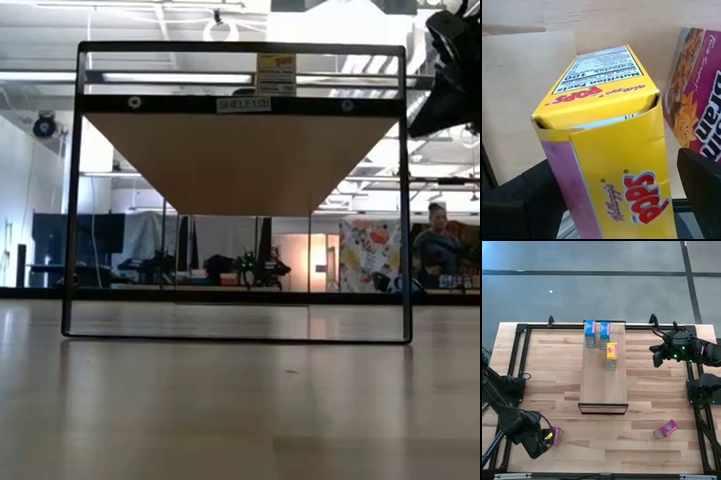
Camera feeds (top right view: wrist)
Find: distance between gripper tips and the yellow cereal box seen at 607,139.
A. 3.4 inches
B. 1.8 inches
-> B. 1.8 inches
